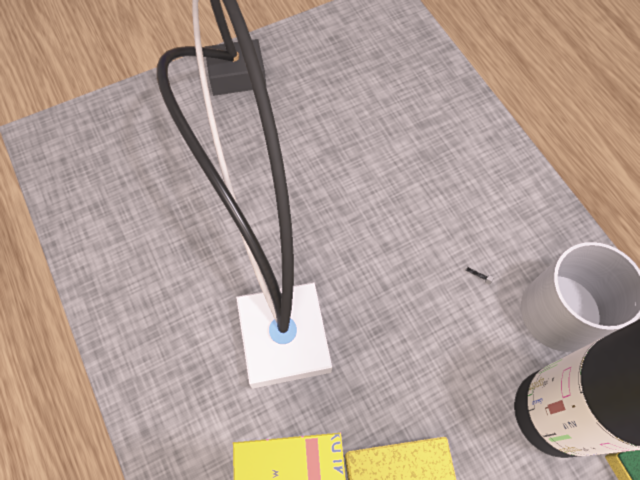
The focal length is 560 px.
<question>Estimate the camera's range to the point at (165, 299). I need it in cm. A rough figure will do.</question>
<answer>62</answer>
<question>Does the gap between the lens and the point at (61, 404) exceed 200 centimeters? Reply YES or NO.</question>
<answer>NO</answer>
<question>What is the distance between the camera and the point at (627, 437), in cm? A rough figure will do.</question>
<answer>41</answer>
<question>Depth of the point at (227, 107) from the viewer, in cm? A rough figure will do.</question>
<answer>73</answer>
<question>What's the distance to the point at (233, 68) from the camera position, in cm? A rough figure will do.</question>
<answer>70</answer>
<question>Taking depth into account, what's the distance between the point at (165, 299) and the point at (227, 107), in cm? A rough figure will do.</question>
<answer>26</answer>
<question>Find the distance between the point at (389, 382) and the camera. I need it in cm. A rough figure will do.</question>
<answer>59</answer>
<question>Compute the depth of the point at (565, 365) in camera coordinates. I need it in cm. A rough figure will do.</question>
<answer>48</answer>
